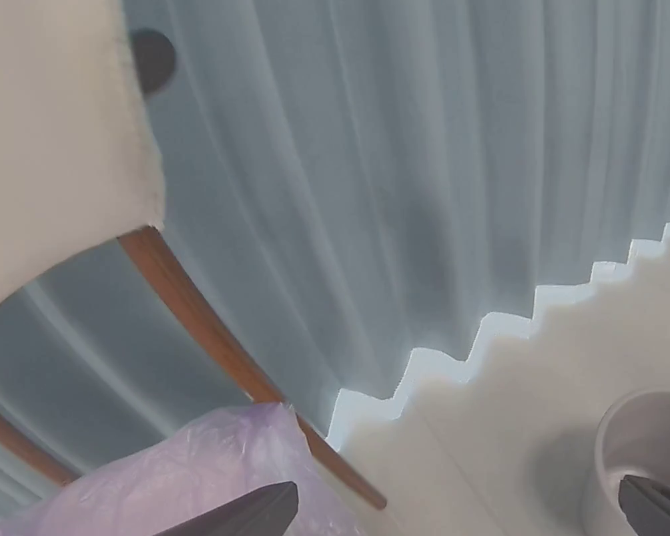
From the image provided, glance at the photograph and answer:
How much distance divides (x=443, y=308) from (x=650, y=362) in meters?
0.520

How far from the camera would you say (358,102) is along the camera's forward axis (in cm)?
49.4

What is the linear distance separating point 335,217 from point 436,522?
531 millimetres

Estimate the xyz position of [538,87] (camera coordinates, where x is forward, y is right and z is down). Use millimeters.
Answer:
(472, 308, -312)

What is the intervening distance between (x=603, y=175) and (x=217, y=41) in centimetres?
73.8

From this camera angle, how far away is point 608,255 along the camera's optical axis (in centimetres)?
74.4

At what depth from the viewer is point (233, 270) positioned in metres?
0.508

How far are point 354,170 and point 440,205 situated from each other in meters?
0.141

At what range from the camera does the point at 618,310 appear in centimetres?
69.6

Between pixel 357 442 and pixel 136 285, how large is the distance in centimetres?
51.2

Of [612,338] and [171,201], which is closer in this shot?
[171,201]

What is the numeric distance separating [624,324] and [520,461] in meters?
0.475

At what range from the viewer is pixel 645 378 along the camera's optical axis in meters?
0.516

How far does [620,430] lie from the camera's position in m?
0.317

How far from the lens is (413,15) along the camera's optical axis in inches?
14.98

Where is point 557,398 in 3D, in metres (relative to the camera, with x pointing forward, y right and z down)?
(0.578, 0.448, 0.270)

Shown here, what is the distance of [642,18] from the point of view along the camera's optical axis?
458 mm

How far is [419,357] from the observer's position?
2.392ft

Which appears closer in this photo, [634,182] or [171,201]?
[171,201]

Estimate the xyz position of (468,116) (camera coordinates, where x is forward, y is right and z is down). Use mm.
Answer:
(540, 209, -264)

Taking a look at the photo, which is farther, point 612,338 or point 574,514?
point 612,338
